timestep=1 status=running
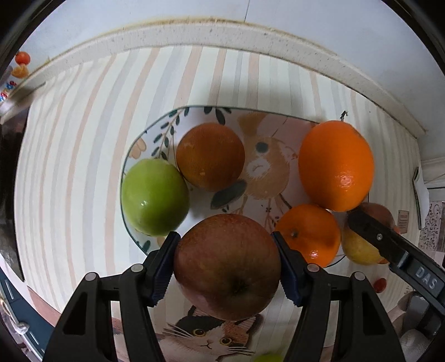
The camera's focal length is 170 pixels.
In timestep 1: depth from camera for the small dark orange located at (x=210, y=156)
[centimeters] The camera is separated from the small dark orange located at (x=210, y=156) by 11 cm.
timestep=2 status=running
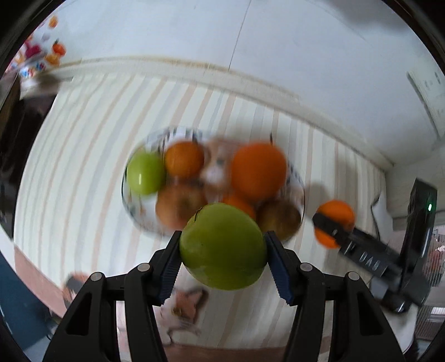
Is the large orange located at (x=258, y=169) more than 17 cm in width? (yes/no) No
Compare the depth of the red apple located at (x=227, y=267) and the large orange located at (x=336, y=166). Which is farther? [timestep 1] Comparing the red apple located at (x=227, y=267) with the large orange located at (x=336, y=166), the object at greater depth is the large orange.
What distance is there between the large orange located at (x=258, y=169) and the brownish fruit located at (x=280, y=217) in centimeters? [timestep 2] The vector from the large orange located at (x=258, y=169) to the brownish fruit located at (x=280, y=217) has a length of 6 cm.
